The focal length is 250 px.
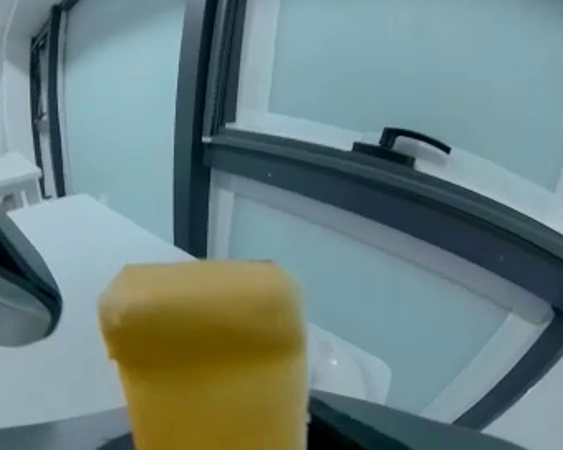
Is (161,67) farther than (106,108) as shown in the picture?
No

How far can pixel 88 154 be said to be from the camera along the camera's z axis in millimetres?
1241

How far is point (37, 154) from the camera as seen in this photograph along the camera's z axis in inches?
73.47

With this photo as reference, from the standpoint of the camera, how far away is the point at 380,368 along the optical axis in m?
0.247

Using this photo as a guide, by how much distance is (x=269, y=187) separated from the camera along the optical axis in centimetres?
62.6

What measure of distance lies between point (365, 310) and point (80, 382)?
56.8 centimetres

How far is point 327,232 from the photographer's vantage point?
1.906ft

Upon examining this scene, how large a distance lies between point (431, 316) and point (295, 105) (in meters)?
0.552

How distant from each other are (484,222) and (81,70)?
1849 millimetres

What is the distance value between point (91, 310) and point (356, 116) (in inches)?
21.92

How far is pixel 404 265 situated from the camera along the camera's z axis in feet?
1.637

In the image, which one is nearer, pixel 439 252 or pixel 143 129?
pixel 439 252

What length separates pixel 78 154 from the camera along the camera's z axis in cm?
135.4

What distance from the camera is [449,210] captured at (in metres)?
0.380

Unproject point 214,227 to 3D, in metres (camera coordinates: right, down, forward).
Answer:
(-0.205, 0.004, 0.752)

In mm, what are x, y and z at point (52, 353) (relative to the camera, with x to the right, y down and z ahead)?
(-239, 125, 176)

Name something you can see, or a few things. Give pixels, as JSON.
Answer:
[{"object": "dark-framed window", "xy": [423, 100]}]

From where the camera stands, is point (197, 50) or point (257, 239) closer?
point (197, 50)
